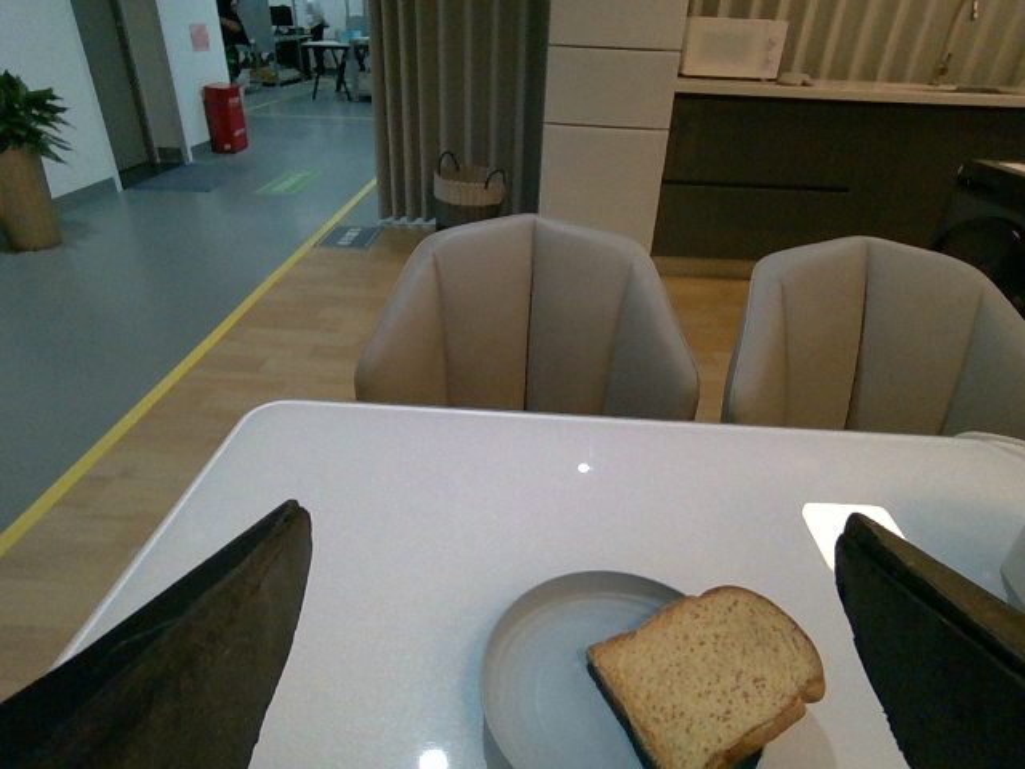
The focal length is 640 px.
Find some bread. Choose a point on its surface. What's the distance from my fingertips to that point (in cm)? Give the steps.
Where the fingertips would meet: at (567, 527), depth ≈ 10.2 cm
Bread: at (721, 672), depth ≈ 43.1 cm
Forward = object depth - fingertip depth = 43.1 - 10.2 = 32.9 cm
Right of the fingertips ≈ 13.4 cm
Down from the fingertips ≈ 16.8 cm
Straight-line distance = √(forward² + right² + down²) = √(32.9² + 13.4² + 16.8²) = 39.3 cm
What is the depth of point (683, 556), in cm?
58.9
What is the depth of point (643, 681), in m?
0.438
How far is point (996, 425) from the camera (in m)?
0.851
